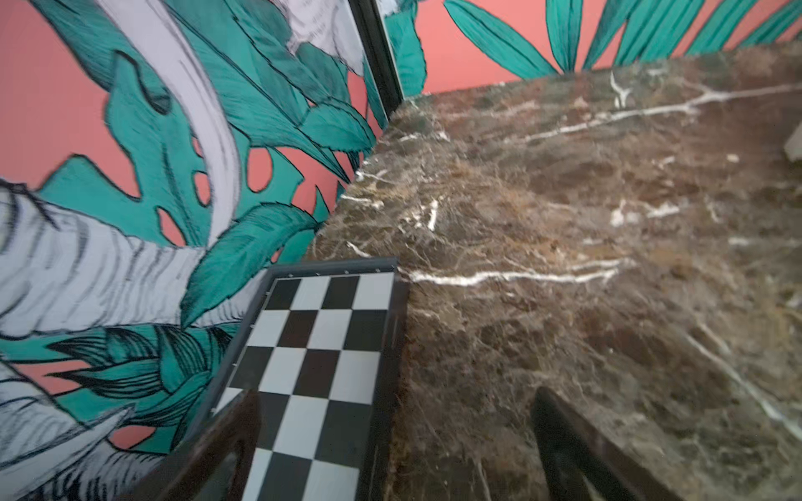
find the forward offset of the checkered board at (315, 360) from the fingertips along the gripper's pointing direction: 0.07 metres
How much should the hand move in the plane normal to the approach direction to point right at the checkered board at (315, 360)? 0.05 metres to the left, 0.06 metres down
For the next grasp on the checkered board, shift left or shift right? Left
